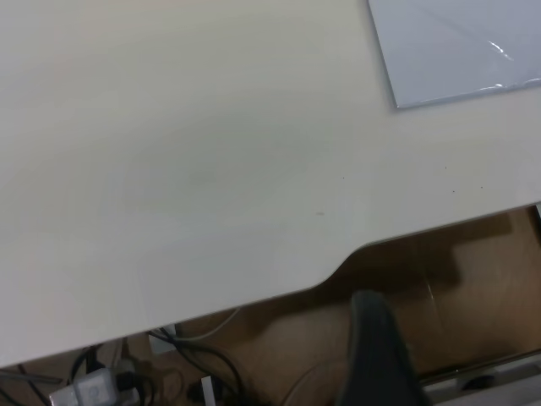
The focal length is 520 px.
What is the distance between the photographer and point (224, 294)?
43.8 cm

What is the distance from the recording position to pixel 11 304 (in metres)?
0.434

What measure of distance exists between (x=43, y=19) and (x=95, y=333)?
299 millimetres

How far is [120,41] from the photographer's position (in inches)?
19.36

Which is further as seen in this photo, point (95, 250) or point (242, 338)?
point (242, 338)

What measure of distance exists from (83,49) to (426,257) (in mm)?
952

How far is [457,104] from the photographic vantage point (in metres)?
0.482

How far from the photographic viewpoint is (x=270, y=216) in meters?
0.455

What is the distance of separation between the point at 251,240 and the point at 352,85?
17.5 cm

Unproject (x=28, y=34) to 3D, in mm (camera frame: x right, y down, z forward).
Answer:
(-233, -165, 492)

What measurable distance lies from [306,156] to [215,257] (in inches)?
4.80

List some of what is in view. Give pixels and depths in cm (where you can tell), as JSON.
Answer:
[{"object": "power strip", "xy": [94, 389], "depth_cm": 102.9}, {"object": "curved cut-out", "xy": [338, 271]}]

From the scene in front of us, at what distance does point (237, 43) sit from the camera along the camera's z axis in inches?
19.43

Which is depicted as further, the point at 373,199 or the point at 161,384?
the point at 161,384

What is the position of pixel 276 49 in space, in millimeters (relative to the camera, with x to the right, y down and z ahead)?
(1, -152, 493)

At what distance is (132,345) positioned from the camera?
3.841 feet

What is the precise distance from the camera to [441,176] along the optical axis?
46.6 centimetres
